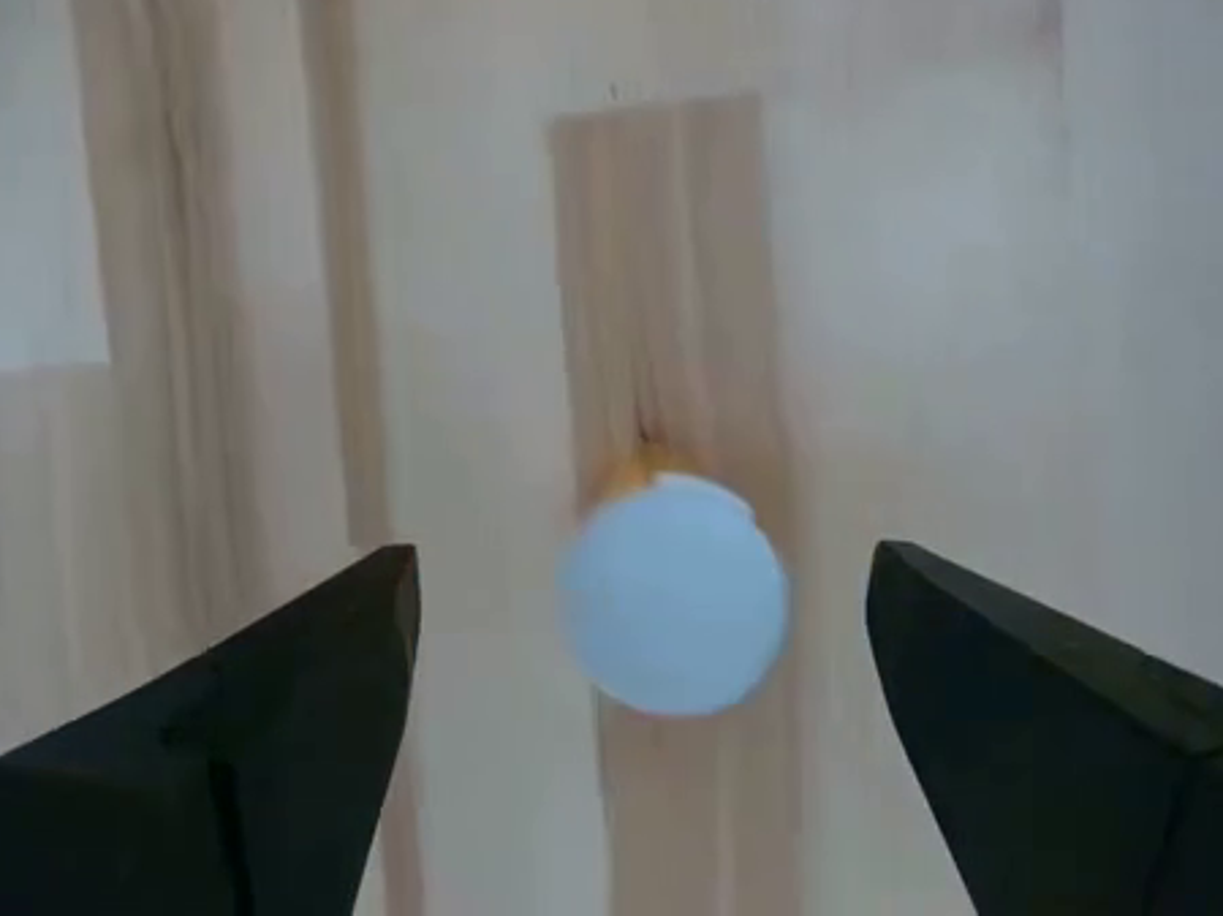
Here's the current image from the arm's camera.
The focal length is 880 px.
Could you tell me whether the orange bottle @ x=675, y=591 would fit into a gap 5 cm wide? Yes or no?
yes
